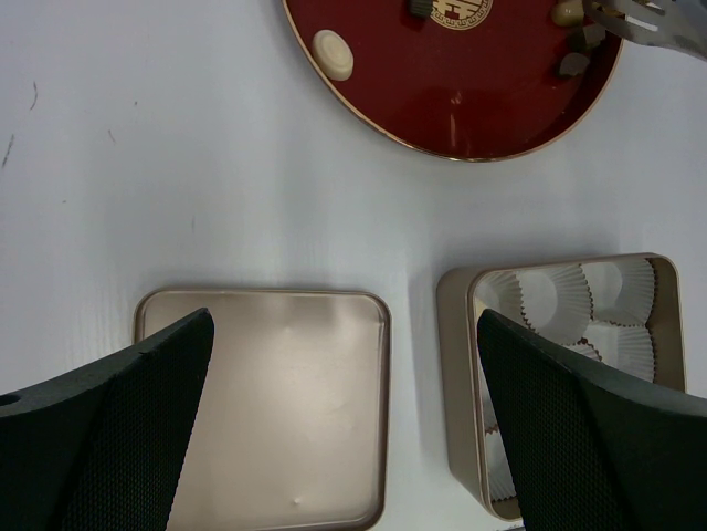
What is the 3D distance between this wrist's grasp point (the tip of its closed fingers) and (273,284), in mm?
185

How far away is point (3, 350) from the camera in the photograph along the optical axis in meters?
0.284

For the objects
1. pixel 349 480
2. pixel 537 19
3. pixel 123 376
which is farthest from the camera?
pixel 537 19

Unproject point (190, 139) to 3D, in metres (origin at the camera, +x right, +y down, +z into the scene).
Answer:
(-0.119, -0.092, 0.312)

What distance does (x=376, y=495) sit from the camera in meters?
0.342

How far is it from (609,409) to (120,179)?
31.9cm

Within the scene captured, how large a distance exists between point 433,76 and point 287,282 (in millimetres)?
204

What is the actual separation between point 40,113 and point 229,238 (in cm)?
14.9

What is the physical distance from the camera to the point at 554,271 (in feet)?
1.201

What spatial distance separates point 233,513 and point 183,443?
238 millimetres

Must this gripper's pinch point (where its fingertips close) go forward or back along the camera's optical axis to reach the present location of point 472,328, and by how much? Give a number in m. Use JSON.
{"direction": "forward", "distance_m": 0.161}

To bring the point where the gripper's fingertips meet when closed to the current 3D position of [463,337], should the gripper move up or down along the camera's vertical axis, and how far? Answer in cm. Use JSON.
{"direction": "down", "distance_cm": 3.3}

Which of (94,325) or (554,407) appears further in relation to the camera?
(94,325)

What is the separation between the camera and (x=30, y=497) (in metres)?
0.065

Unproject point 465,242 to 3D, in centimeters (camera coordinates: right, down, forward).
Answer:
(9.2, -2.1, 36.1)

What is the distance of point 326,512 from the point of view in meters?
0.333

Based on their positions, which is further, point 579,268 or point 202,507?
point 579,268

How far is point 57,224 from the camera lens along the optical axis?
0.959ft

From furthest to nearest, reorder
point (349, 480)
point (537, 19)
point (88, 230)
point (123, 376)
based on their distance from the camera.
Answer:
1. point (537, 19)
2. point (349, 480)
3. point (88, 230)
4. point (123, 376)

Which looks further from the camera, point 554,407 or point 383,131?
point 383,131

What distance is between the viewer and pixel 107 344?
29.9 cm

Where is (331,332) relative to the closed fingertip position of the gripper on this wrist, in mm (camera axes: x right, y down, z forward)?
(-14, 31, 185)

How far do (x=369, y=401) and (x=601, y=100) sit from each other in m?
0.339

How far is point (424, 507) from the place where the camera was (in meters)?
0.352

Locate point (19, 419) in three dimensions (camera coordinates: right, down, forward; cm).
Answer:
(-4.9, 2.2, 6.2)

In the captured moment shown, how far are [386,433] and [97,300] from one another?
0.767 ft

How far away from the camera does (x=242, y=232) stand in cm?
32.0
